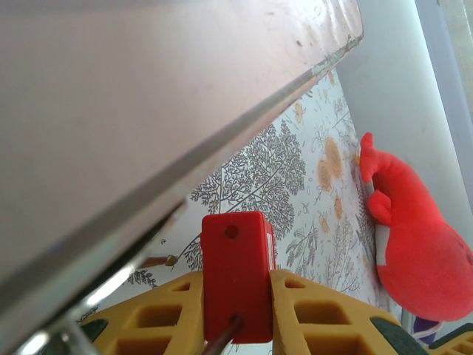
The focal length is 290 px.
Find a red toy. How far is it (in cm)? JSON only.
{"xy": [424, 262], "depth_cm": 30.7}
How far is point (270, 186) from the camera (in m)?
0.199
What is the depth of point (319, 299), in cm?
7.1
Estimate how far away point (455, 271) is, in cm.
29.6
